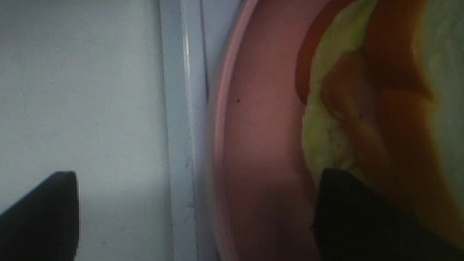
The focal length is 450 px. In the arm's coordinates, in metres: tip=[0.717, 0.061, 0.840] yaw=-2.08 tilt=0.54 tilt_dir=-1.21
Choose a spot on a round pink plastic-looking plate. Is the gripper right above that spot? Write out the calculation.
Round pink plastic-looking plate: pixel (261, 184)
Where the gripper would land: (120, 159)
Offset right in the image ≈ 0.041 m
Offset up in the image ≈ -0.004 m
Image right, in the arm's axes = (cos(yaw), sin(yaw)) = (cos(-2.08), sin(-2.08)) = (-0.487, -0.873)
Image up, in the arm's axes = (-sin(yaw), cos(yaw)) = (0.873, -0.487)
Move = offset right × image right + offset up × image up = 0.041 × (-0.487, -0.873) + (-0.004) × (0.873, -0.487) = (-0.023, -0.034) m
Target = tip + move = (0.717, 0.061) + (-0.023, -0.034) = (0.694, 0.027) m
Distance to move = √((-0.023)² + (-0.034)²) = 0.041 m
Lined up (within 0.02 m)? 0.041 ≥ 0.02, so no
